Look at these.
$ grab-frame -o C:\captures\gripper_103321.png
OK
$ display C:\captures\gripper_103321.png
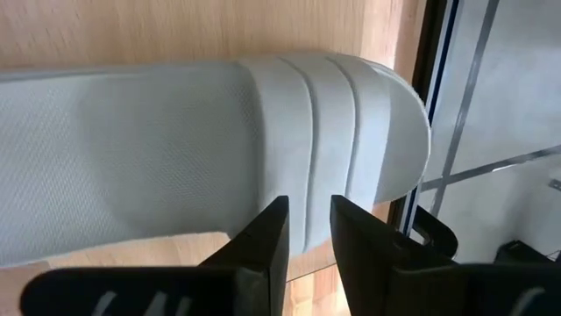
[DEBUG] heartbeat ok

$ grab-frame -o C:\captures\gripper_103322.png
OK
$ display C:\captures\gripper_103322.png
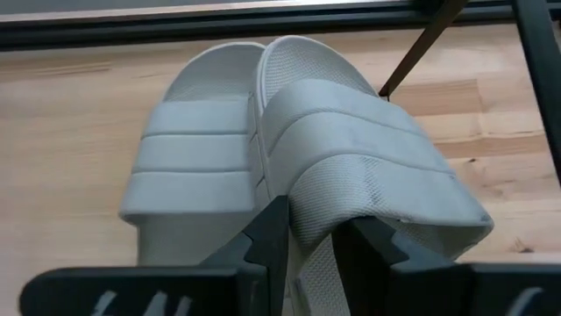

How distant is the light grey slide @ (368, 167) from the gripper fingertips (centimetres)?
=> Around 2.8 cm.
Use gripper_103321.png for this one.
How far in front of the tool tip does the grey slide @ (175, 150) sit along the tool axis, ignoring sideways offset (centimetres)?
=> Around 2.4 cm.
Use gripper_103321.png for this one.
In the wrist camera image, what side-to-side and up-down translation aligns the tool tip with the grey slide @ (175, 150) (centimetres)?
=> Left: 6.0 cm; up: 1.5 cm.
